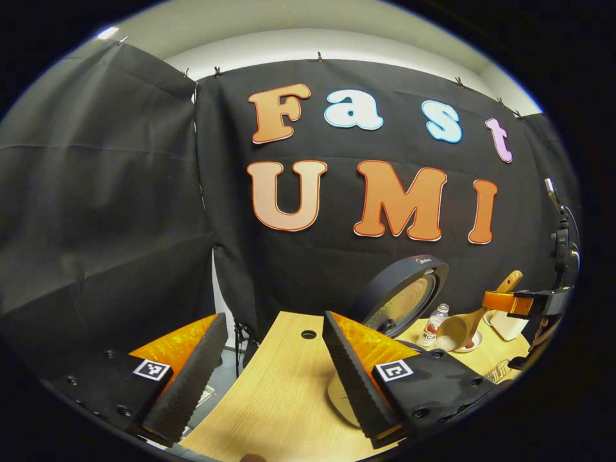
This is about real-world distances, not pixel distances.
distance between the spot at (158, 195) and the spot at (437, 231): 1.046m
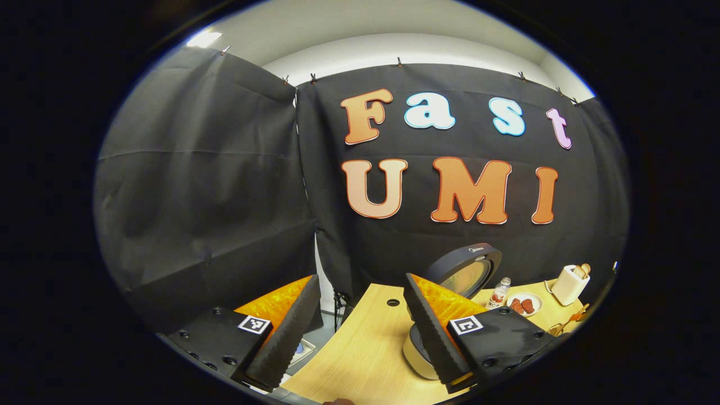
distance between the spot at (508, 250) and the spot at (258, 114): 1.368m
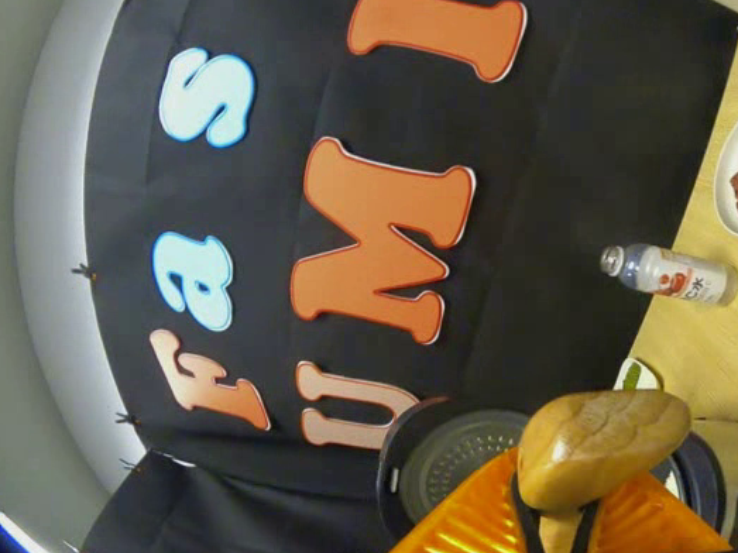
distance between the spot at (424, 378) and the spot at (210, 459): 0.782m
